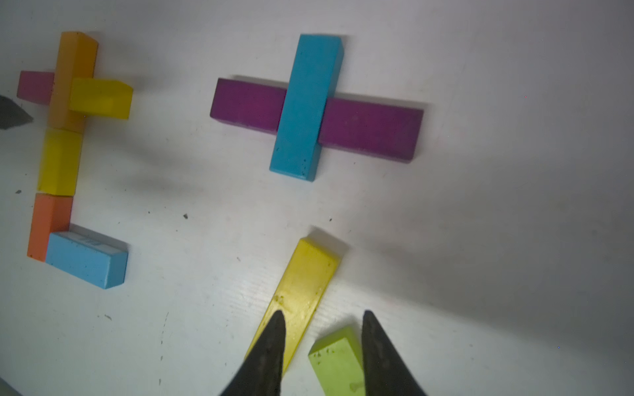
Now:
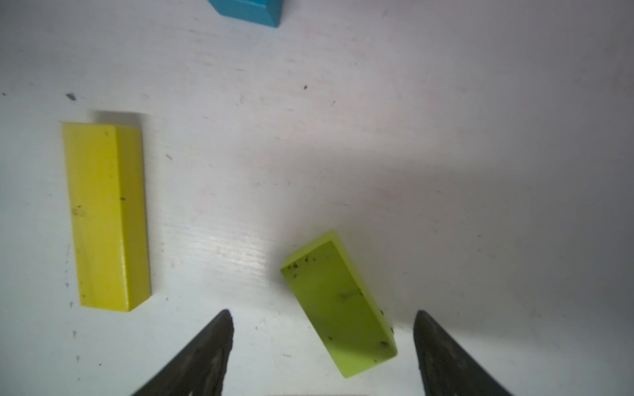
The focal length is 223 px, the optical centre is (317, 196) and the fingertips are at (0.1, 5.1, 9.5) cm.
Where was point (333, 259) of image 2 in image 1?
[347, 353]
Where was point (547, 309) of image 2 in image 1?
out of view
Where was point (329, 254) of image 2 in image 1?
[344, 349]
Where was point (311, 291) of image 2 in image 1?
[331, 377]
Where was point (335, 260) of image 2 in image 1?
[349, 354]
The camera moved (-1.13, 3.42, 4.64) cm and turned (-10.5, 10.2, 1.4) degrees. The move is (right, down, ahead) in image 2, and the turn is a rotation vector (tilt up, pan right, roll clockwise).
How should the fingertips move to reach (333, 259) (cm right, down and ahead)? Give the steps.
Same point in image 1: (347, 353)
Lens distortion: small, but non-square pixels can throw off triangulation
Depth by eye ≈ 9.7 cm
Right of the camera = (x - centre x) * depth / focal length = (333 - 317) * 9.7 / 223 = 0.7 cm
Down from the camera = (y - centre y) * depth / focal length = (259 - 196) * 9.7 / 223 = 2.7 cm
From the fingertips = (right, down, depth) - fingertips = (0.7, 2.7, 9.7) - (0.1, 5.1, 9.5) = (0.6, -2.4, 0.2) cm
Between the fingers? no
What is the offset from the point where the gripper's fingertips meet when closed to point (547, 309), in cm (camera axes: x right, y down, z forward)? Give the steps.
Same point in image 1: out of view, so can't triangulate
Depth by eye ≈ 11.0 cm
Right of the camera ≈ 11.4 cm
Down from the camera ≈ 5.2 cm
From the fingertips = (right, down, depth) - fingertips = (11.4, 5.2, 11.0) - (0.1, 5.1, 9.5) = (11.3, 0.1, 1.5) cm
Between the fingers? no
